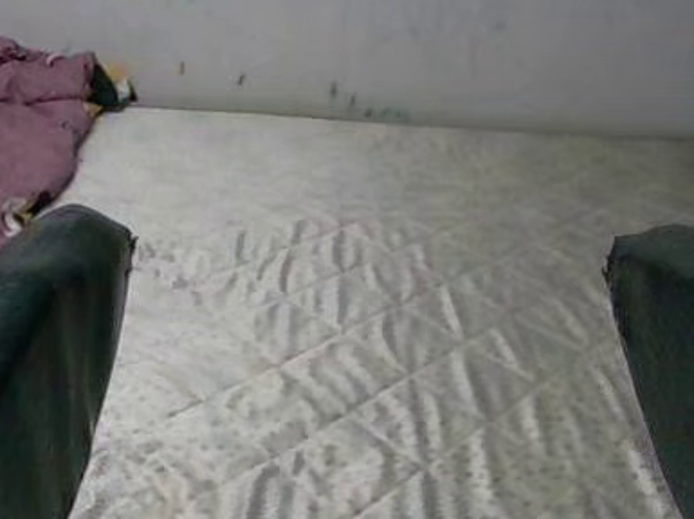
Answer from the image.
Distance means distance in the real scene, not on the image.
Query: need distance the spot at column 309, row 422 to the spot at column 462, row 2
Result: 93 centimetres
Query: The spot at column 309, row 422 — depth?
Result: 70 centimetres
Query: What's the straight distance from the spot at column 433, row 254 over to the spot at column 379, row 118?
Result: 54 centimetres
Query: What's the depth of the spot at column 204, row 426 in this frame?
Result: 68 centimetres
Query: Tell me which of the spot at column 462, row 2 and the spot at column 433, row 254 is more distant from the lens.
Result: the spot at column 462, row 2
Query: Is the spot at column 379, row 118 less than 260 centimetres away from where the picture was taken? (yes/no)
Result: yes
